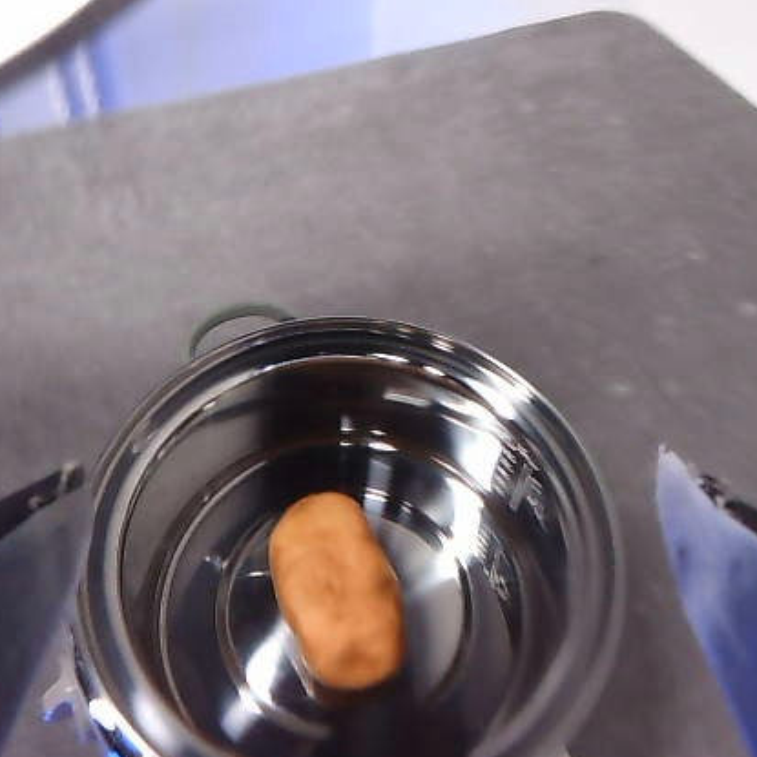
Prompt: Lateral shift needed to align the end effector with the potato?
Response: 0.8 in to the left

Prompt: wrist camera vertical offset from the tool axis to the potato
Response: 7.0 in down

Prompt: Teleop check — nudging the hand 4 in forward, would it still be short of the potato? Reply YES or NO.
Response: YES

